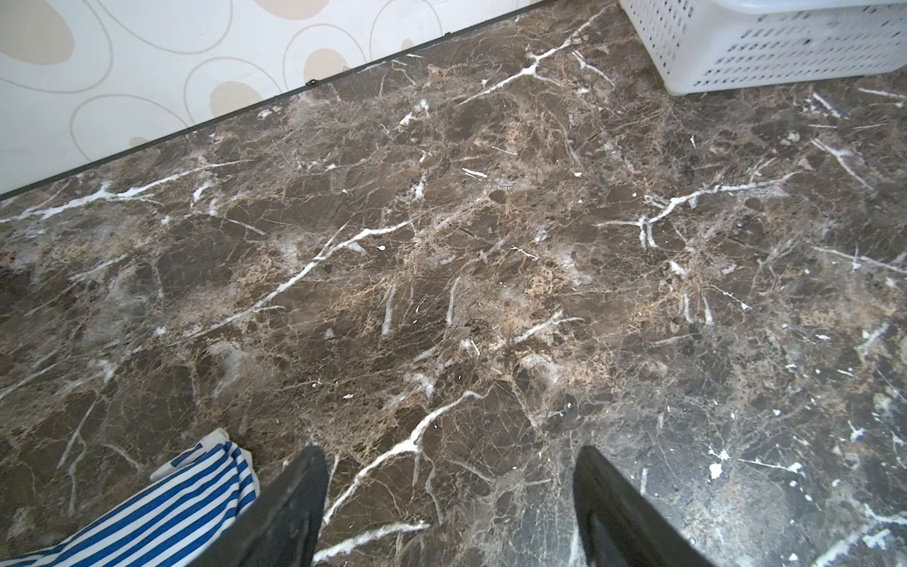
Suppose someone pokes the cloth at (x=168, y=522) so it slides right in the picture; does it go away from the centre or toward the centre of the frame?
Toward the centre.
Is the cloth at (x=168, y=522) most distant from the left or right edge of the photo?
Right.
